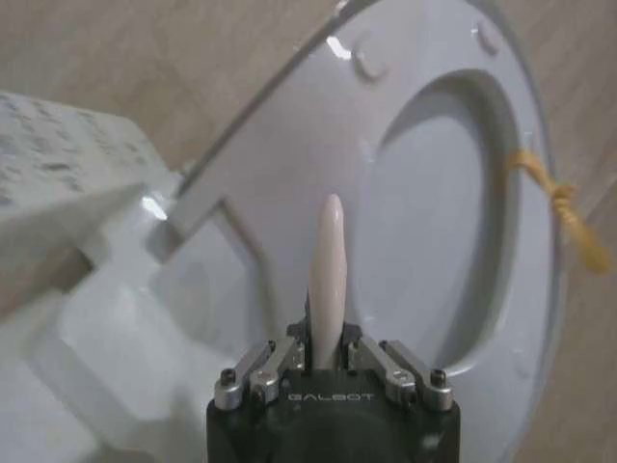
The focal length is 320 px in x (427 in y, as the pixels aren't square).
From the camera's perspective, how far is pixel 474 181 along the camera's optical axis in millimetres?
433

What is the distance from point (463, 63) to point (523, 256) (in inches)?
7.51

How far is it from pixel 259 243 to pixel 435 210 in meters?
0.254

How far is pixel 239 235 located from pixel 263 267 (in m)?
0.030

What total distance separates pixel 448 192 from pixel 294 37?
359 mm

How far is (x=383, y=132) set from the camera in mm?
285

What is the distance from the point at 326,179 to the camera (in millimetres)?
259

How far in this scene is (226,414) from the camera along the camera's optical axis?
111mm

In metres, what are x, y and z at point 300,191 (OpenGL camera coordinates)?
(-0.008, 0.027, -0.254)

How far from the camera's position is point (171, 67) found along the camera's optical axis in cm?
51.1

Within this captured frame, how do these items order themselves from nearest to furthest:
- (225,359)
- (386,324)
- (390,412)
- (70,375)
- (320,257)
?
(390,412) < (320,257) < (70,375) < (225,359) < (386,324)

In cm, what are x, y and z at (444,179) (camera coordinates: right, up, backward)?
(17.8, 5.5, -41.2)

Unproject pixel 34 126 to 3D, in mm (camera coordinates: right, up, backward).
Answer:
(-180, 53, -204)

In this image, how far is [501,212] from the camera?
41.8cm

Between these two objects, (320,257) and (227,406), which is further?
(320,257)

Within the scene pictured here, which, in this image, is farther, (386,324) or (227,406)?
(386,324)

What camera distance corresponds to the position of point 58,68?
456 mm

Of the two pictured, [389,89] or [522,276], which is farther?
[522,276]

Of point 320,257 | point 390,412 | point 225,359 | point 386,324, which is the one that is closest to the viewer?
point 390,412

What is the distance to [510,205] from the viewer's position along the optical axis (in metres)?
0.408

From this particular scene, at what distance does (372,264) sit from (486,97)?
235mm

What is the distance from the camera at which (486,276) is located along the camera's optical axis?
1.332 ft

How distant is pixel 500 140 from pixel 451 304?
18.3 cm
